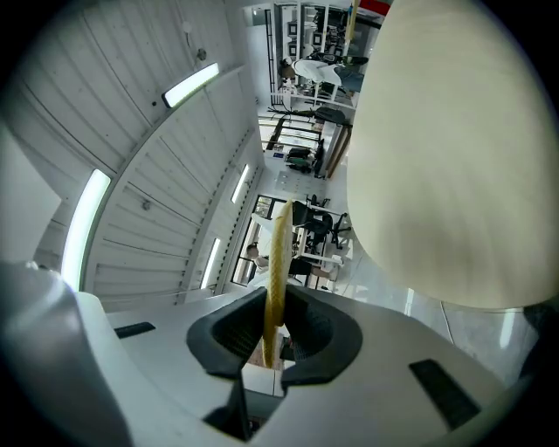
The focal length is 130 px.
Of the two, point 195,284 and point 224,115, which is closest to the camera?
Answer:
point 224,115
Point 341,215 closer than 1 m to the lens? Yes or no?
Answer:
no
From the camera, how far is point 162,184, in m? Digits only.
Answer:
1.65
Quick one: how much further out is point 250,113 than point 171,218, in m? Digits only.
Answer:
1.43
